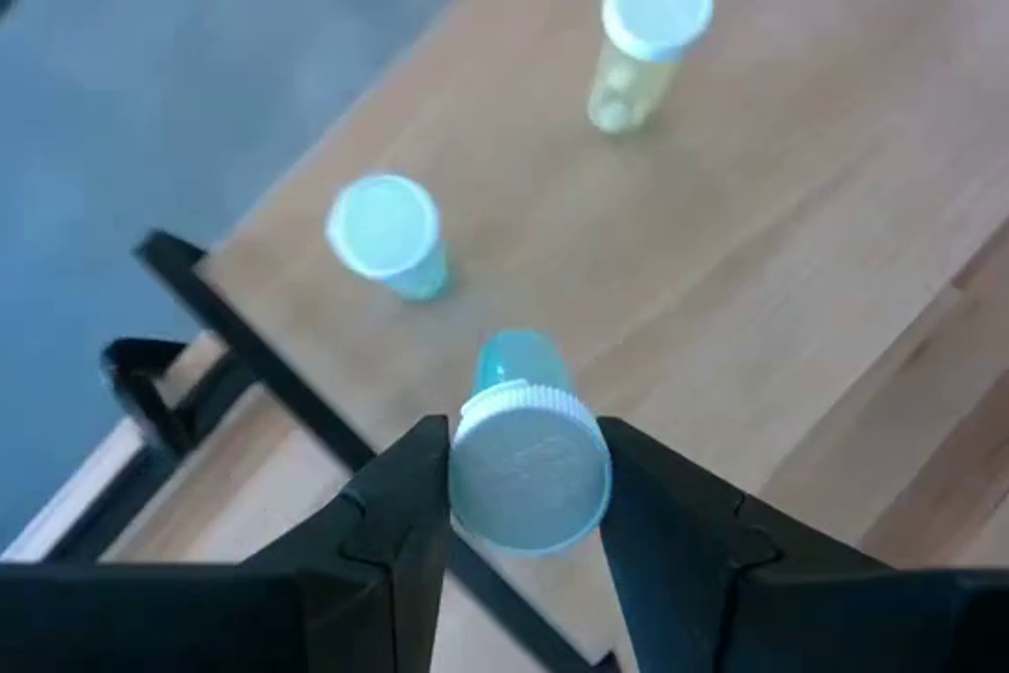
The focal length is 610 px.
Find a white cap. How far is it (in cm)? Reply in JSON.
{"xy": [645, 30], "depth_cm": 15.4}
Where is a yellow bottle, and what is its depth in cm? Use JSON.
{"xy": [632, 68], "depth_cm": 17.3}
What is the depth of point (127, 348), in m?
0.363
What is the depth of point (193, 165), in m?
1.080
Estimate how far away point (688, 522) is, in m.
0.070
